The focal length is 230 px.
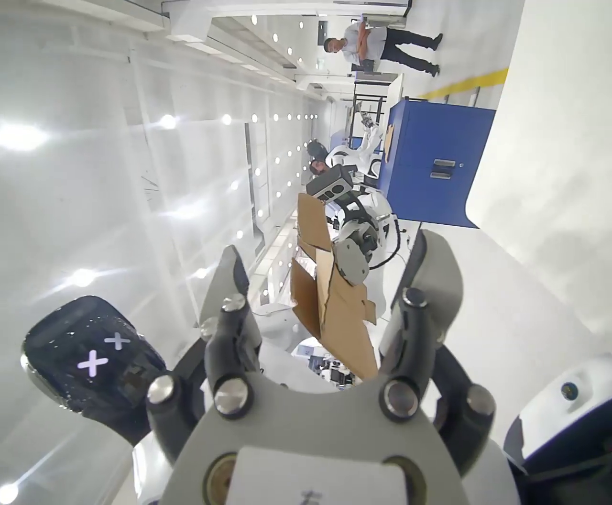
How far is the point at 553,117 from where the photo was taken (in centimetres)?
40.4

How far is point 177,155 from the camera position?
3669 millimetres

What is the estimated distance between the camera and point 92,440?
8.502 feet

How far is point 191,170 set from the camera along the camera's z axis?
3948 millimetres

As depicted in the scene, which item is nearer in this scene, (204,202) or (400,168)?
(400,168)

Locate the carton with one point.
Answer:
[334,312]

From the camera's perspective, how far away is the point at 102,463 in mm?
2684

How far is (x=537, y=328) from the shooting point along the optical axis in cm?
113.2

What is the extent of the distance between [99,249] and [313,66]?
6.311 meters

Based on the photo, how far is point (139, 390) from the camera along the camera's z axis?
13.90 inches

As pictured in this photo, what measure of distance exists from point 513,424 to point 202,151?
497.2cm

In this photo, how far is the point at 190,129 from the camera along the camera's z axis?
12.704 ft

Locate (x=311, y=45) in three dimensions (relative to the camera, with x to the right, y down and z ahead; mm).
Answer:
(-192, -4932, 5694)

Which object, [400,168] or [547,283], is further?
[400,168]

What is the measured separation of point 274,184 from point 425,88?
4.344m

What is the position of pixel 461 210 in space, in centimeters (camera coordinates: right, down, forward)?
(76.1, -15.2, 122.2)

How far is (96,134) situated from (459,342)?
4480 mm

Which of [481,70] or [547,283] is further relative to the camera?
[481,70]
